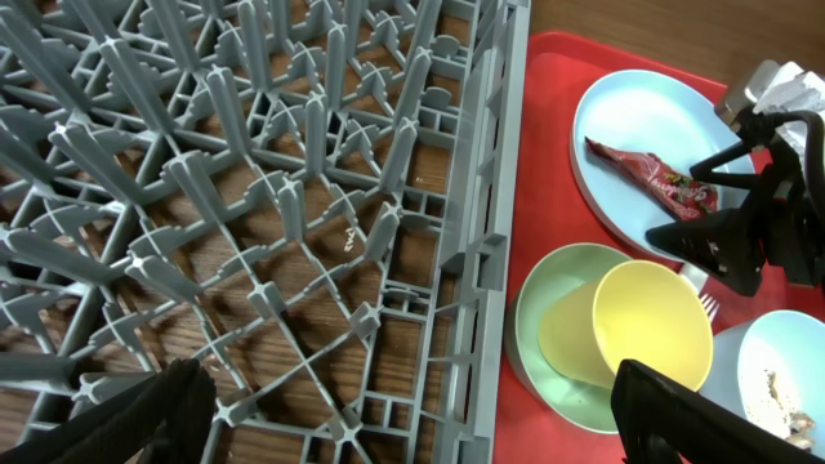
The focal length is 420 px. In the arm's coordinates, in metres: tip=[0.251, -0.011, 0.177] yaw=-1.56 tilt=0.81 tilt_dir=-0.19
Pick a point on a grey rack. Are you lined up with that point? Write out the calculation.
Grey rack: at (258, 193)
Spot straight below the gripper: (350, 379)
Error right in the picture ≈ -0.068 m
Error up in the picture ≈ 0.116 m
Picture right, in the arm's axes = (cos(yaw), sin(yaw)) = (cos(-1.56), sin(-1.56)) = (0.011, -1.000)
Picture up, in the arm's axes = (-sin(yaw), cos(yaw)) = (1.000, 0.011)
Move = error right * picture right + error up * picture up = -0.068 * (0.011, -1.000) + 0.116 * (1.000, 0.011) = (0.115, 0.069) m
Goal = tip + move = (0.251, -0.011) + (0.115, 0.069) = (0.366, 0.058) m
Distance to move = sqrt(0.115^2 + 0.069^2) = 0.134 m
Lined up (within 0.02 m)? 0.134 >= 0.02, so no
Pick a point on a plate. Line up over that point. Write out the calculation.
Plate: at (645, 116)
Spot straight below the gripper: (350, 379)
Error right in the picture ≈ 0.264 m
Error up in the picture ≈ 0.235 m
Picture right, in the arm's axes = (cos(yaw), sin(yaw)) = (cos(-1.56), sin(-1.56)) = (0.011, -1.000)
Picture up, in the arm's axes = (-sin(yaw), cos(yaw)) = (1.000, 0.011)
Move = error right * picture right + error up * picture up = 0.264 * (0.011, -1.000) + 0.235 * (1.000, 0.011) = (0.238, -0.261) m
Goal = tip + move = (0.251, -0.011) + (0.238, -0.261) = (0.489, -0.272) m
Distance to move = sqrt(0.238^2 + (-0.261)^2) = 0.353 m
Lined up already (within 0.02 m)? 0.353 >= 0.02, so no
